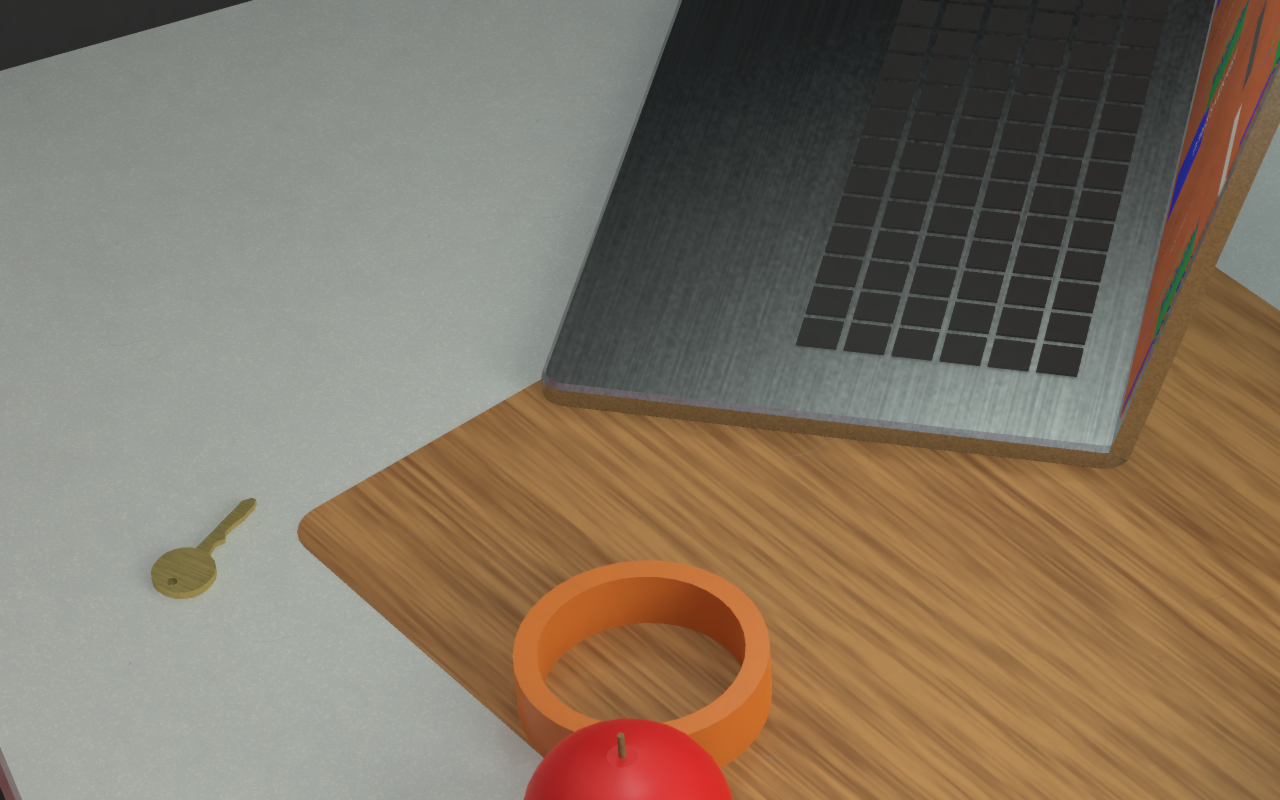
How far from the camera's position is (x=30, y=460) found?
184.8cm

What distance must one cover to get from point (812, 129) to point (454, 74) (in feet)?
0.538

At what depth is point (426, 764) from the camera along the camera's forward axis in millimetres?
1715

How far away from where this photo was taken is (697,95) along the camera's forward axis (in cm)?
197.6

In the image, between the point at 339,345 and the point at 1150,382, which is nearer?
the point at 1150,382

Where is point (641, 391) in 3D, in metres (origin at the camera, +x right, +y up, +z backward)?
(0.001, 0.003, -1.840)

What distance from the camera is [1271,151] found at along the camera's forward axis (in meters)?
1.947

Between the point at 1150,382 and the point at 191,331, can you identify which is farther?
the point at 191,331

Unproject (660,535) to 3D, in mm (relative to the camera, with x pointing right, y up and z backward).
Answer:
(8, -51, -1797)

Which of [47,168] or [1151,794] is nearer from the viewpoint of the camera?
[1151,794]

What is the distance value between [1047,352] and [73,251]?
1.329 feet

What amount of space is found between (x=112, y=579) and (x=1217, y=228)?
436 mm

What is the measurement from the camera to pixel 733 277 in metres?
1.888

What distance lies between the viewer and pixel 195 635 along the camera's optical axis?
1771 mm

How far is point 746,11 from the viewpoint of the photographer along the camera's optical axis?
79.40 inches

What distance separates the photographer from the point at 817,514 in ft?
5.907

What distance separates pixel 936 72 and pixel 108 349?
0.365m

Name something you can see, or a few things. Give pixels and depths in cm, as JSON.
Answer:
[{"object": "laptop", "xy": [922, 218], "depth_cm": 190.7}]
